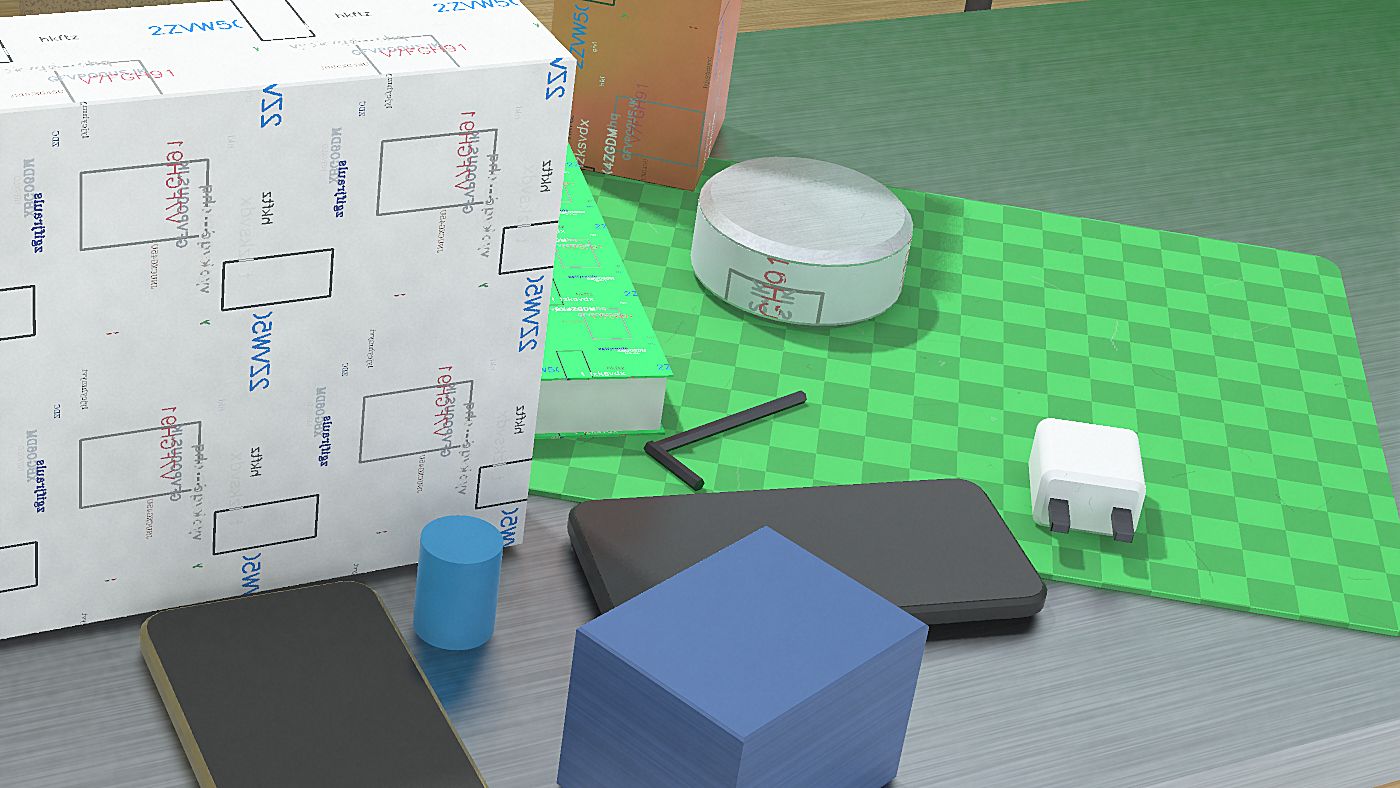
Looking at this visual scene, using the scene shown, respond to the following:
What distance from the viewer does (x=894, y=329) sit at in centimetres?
100.0

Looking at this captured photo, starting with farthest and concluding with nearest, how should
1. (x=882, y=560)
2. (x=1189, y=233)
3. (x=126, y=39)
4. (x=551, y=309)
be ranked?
(x=1189, y=233)
(x=551, y=309)
(x=882, y=560)
(x=126, y=39)

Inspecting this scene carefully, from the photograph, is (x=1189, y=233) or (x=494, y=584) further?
(x=1189, y=233)

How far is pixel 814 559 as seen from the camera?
76.2 centimetres

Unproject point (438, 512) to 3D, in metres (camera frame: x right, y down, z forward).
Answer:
(-0.084, 0.038, 0.822)

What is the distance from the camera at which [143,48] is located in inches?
28.42

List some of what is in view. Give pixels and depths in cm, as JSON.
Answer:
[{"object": "cylinder", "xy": [457, 582], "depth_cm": 78.4}, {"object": "plug", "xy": [1086, 478], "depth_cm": 88.3}]

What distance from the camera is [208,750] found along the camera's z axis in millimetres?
731

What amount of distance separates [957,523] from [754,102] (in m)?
0.344

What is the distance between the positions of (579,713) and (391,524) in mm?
117

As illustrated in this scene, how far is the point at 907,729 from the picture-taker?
793mm

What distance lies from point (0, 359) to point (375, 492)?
0.135 m

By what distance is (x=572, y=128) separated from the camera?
42.18 inches

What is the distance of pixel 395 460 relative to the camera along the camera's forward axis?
31.61 inches

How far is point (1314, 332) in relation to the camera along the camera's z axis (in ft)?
3.420

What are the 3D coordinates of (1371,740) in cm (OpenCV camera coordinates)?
(21.6, 11.2, 82.6)

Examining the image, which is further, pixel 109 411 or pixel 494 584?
pixel 494 584

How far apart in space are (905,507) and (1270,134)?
41.5 cm
